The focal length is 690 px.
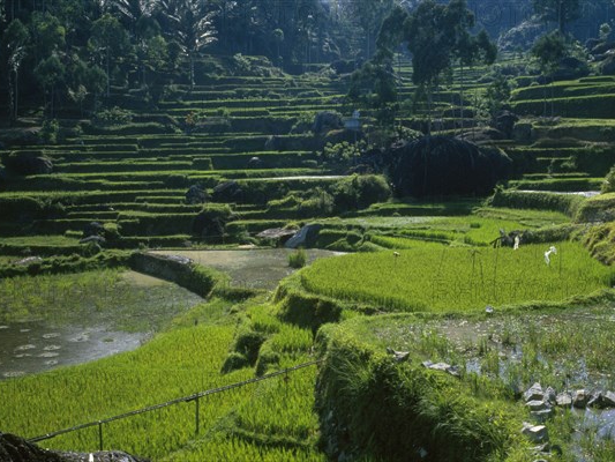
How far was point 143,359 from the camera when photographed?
14507 mm

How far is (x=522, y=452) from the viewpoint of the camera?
5.59 metres

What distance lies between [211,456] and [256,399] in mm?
1311

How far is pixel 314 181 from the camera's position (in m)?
38.2

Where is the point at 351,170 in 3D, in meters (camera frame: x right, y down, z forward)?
(2.68, -3.70, 42.41)

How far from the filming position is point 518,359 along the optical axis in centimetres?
832

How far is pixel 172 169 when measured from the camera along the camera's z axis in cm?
4328

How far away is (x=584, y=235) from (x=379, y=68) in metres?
34.7

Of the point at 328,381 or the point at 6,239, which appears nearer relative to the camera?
the point at 328,381

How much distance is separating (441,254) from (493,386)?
31.9ft

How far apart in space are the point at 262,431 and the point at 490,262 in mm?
8101

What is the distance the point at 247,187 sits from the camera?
122ft

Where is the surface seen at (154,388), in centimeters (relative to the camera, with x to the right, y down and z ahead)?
(-264, 271, 1200)

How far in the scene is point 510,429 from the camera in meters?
6.03

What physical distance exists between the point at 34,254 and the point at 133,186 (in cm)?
983

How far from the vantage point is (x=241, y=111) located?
57.5 meters

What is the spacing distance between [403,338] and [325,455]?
1936mm

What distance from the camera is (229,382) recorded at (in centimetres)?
1137

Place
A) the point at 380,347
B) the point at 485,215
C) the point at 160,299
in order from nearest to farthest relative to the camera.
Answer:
the point at 380,347 → the point at 160,299 → the point at 485,215

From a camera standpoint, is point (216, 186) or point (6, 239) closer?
point (6, 239)

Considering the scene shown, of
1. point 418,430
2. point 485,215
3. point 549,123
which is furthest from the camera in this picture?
point 549,123

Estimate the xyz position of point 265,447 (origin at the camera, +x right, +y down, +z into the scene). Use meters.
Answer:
(-0.49, 2.57, 8.25)
